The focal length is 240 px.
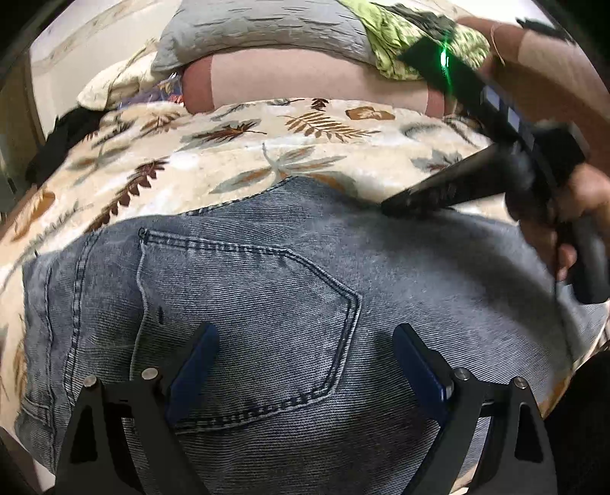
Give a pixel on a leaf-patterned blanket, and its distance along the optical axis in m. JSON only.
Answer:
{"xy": [228, 151], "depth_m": 0.289}

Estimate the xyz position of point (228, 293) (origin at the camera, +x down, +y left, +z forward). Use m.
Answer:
(0.017, 0.041, 0.123)

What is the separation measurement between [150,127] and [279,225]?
47.5 cm

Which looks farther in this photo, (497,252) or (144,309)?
(497,252)

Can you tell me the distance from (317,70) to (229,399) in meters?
0.68

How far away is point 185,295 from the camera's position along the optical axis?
0.11 metres

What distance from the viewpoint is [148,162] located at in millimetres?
279

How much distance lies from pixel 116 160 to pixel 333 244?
16.28 inches

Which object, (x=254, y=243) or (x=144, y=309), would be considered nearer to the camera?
(x=144, y=309)

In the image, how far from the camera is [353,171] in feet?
0.88

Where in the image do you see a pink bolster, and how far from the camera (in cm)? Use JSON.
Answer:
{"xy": [305, 80], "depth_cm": 48.1}

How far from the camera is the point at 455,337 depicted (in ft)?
0.40

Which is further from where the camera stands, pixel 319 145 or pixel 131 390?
pixel 319 145

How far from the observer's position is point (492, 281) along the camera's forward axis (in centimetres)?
15.2

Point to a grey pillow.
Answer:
(260, 34)

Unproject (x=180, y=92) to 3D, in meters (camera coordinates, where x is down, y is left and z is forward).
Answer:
(-0.473, 0.346, 0.458)

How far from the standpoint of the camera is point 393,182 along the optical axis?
0.26m

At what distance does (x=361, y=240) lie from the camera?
170 millimetres

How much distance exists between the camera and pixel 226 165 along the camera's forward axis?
26.4 cm

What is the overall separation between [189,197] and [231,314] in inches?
6.55
